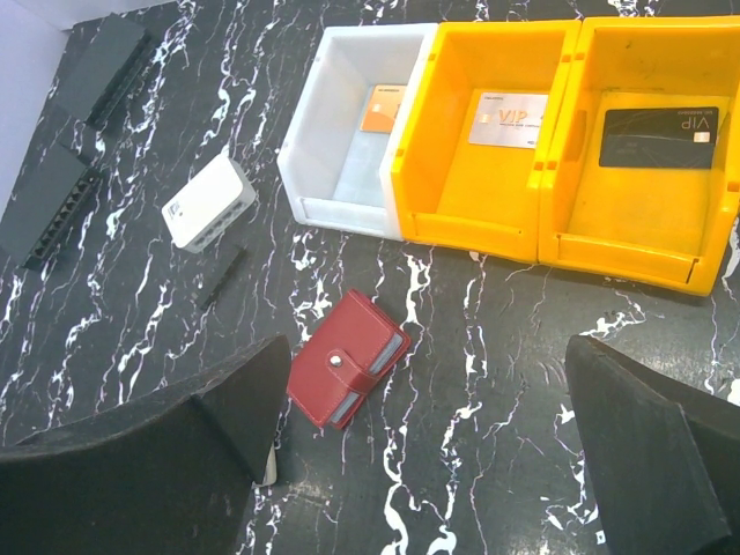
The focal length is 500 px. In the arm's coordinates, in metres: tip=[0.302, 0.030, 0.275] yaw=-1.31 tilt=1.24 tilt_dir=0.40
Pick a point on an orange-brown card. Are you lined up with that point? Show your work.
Orange-brown card: pixel (386, 95)
Going straight down, the gripper lands at: (558, 412)
Gap right in the image ≈ -0.144 m
Gap up in the image ≈ 0.323 m
Image right, in the arm's axes = (cos(yaw), sin(yaw)) = (cos(-1.31), sin(-1.31)) = (0.258, -0.966)
Image up, in the arm's axes = (-sin(yaw), cos(yaw)) = (0.966, 0.258)
Move = gap right × image right + gap up × image up = -0.144 × (0.258, -0.966) + 0.323 × (0.966, 0.258) = (0.275, 0.222) m
New position = tip + move = (0.302, 0.030) + (0.275, 0.222) = (0.577, 0.252) m
Length of the move = √(0.275² + 0.222²) = 0.353 m
Lined up (within 0.02 m)? 0.353 ≥ 0.02, so no
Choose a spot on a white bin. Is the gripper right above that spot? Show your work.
White bin: pixel (335, 156)
Going straight down, the gripper lands at: (558, 412)
Gap right in the image ≈ -0.194 m
Gap up in the image ≈ 0.256 m
Image right, in the arm's axes = (cos(yaw), sin(yaw)) = (cos(-1.31), sin(-1.31)) = (0.258, -0.966)
Image up, in the arm's axes = (-sin(yaw), cos(yaw)) = (0.966, 0.258)
Move = gap right × image right + gap up × image up = -0.194 × (0.258, -0.966) + 0.256 × (0.966, 0.258) = (0.197, 0.253) m
New position = tip + move = (0.302, 0.030) + (0.197, 0.253) = (0.499, 0.283) m
Length of the move = √(0.197² + 0.253²) = 0.321 m
Lined up (within 0.02 m)? 0.321 ≥ 0.02, so no
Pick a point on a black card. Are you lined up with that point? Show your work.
Black card: pixel (655, 138)
Going straight down, the gripper lands at: (558, 412)
Gap right in the image ≈ 0.098 m
Gap up in the image ≈ 0.211 m
Image right, in the arm's axes = (cos(yaw), sin(yaw)) = (cos(-1.31), sin(-1.31)) = (0.258, -0.966)
Image up, in the arm's axes = (-sin(yaw), cos(yaw)) = (0.966, 0.258)
Move = gap right × image right + gap up × image up = 0.098 × (0.258, -0.966) + 0.211 × (0.966, 0.258) = (0.229, -0.040) m
New position = tip + move = (0.302, 0.030) + (0.229, -0.040) = (0.531, -0.010) m
Length of the move = √(0.229² + (-0.040)²) = 0.232 m
Lined up (within 0.02 m)? 0.232 ≥ 0.02, so no
